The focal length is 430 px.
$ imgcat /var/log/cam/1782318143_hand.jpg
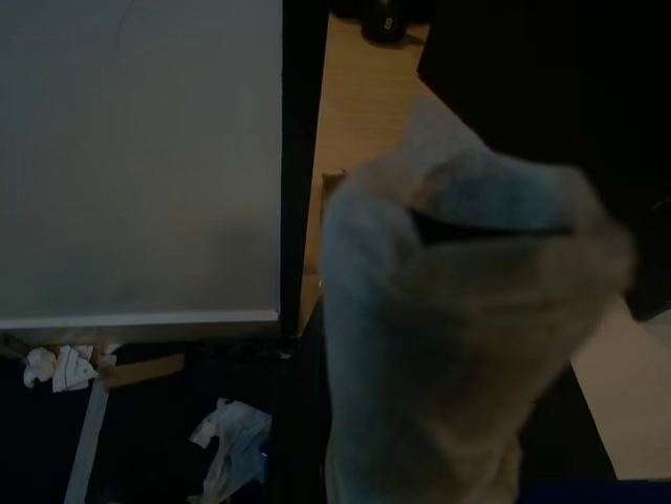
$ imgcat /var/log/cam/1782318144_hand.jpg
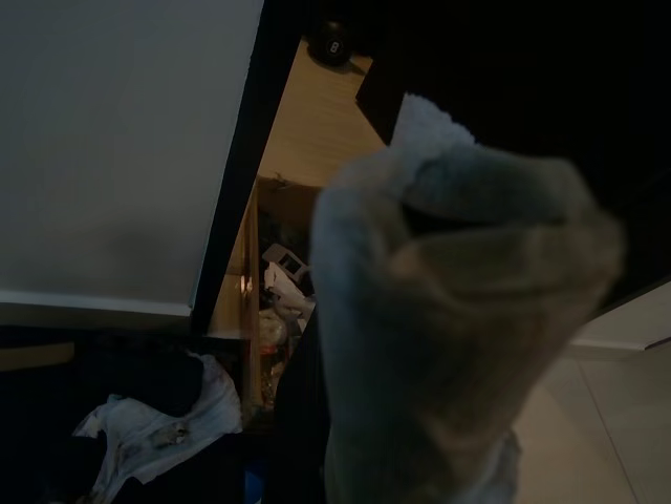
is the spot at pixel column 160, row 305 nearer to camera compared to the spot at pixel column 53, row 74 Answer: Nope.
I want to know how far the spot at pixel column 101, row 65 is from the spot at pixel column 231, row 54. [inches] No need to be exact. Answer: 4
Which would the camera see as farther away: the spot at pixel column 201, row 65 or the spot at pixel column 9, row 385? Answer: spot at pixel column 9, row 385
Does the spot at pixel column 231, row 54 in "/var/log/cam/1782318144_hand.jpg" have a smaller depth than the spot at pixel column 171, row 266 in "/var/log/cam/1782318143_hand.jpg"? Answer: Yep.
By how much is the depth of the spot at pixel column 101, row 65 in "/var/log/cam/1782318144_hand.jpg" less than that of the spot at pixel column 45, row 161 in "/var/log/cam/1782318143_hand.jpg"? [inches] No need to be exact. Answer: 3
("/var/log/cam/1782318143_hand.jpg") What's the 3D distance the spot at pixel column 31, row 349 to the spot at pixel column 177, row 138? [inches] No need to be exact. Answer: 22
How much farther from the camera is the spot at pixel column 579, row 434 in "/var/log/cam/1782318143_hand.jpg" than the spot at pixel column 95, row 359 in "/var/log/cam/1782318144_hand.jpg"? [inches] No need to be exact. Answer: 4
